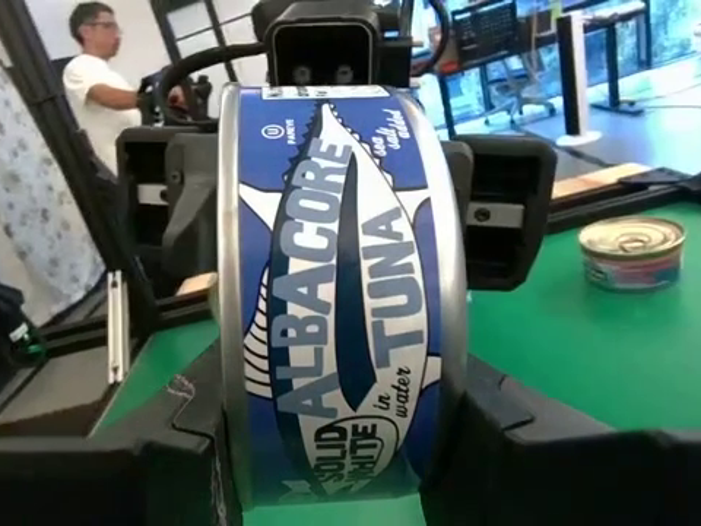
Is the blue-labelled tin located at column 341, row 291 more than 4.7 cm in width?
No.
what is distance of the blue-labelled tin located at column 341, row 291 to the camera
Give it in cm.
6.3 cm.
So how long's the blue-labelled tin located at column 341, row 291, in cm?
6.6 cm.
